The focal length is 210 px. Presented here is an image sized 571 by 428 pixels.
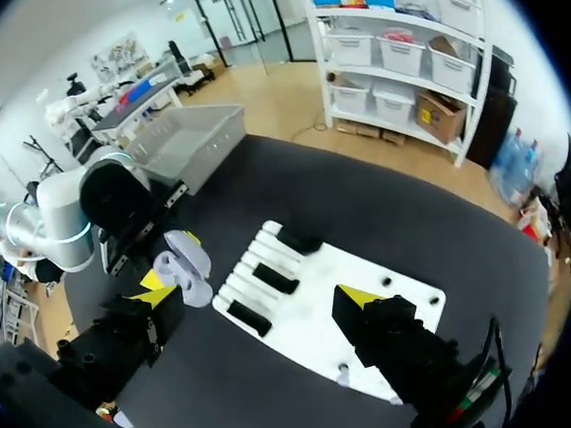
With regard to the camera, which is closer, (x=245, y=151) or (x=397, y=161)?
(x=245, y=151)

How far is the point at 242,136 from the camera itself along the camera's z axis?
474 mm

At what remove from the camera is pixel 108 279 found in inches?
12.45

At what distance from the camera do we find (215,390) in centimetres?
19.7

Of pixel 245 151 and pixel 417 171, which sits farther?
pixel 417 171

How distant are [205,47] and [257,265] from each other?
15.311 feet

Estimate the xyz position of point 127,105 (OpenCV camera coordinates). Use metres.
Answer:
(-1.408, -1.017, 1.302)

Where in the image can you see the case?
[184, 272]

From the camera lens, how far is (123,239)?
0.174m

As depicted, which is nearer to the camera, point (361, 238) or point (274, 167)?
point (361, 238)

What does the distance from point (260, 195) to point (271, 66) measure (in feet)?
11.607

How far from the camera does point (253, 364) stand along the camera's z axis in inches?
8.50

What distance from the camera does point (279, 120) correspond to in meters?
1.854

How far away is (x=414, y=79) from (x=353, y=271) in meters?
1.344

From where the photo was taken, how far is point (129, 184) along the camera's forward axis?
6.60 inches

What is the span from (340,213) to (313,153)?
0.151 metres

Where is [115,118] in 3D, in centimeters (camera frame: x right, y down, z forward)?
(-138.5, -81.2, 117.0)

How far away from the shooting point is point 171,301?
0.084 metres
